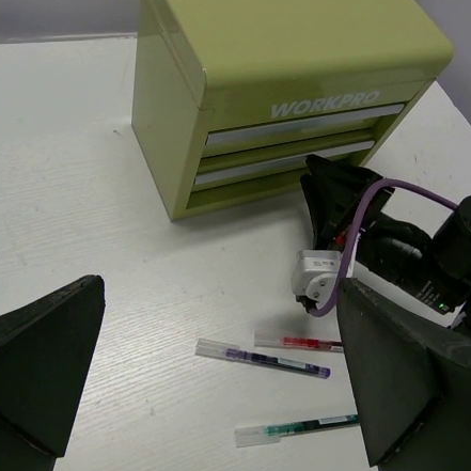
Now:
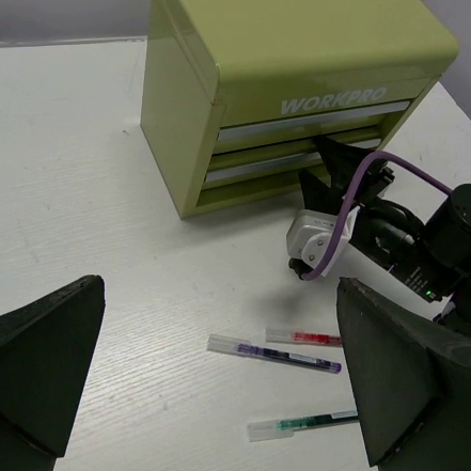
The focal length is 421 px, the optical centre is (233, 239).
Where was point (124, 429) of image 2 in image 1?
[110, 435]
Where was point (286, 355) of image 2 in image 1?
[275, 359]
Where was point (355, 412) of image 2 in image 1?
[344, 417]
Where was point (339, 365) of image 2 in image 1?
[328, 370]
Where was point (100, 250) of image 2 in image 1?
[89, 253]
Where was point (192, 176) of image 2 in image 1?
[182, 180]
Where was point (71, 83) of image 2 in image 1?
[61, 81]
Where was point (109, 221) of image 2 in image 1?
[98, 223]
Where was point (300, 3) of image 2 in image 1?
[292, 5]
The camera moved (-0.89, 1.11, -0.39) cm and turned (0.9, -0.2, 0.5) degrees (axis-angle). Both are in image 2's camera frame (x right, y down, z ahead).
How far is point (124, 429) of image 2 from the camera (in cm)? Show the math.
Match in image 1: (110, 435)
Lens distortion: small
With the camera's turn undone = (110, 435) rotated by (-0.9, 0.2, -0.5) degrees = (112, 444)
Parallax in y = 444 − 429 = 15 px
Pixels from centre = 444 − 239 = 205 px
Depth = (focal length × move down − pixels from centre × move ahead) / parallax = (421 × 1.11 − 205 × (-0.39)) / 15 = (467.31 − (-79.95)) / 15 = 547.26 / 15 = 36.5 cm
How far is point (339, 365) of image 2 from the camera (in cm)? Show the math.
Match in image 1: (328, 370)
Lens distortion: small
With the camera's turn undone = (328, 370) rotated by (-0.9, 0.2, -0.5) degrees = (331, 377)
Parallax in y = 377 − 365 = 12 px
Pixels from centre = 377 − 239 = 138 px
Depth = (focal length × move down − pixels from centre × move ahead) / parallax = (421 × 1.11 − 138 × (-0.39)) / 12 = (467.31 − (-53.82)) / 12 = 521.13 / 12 = 43.4 cm
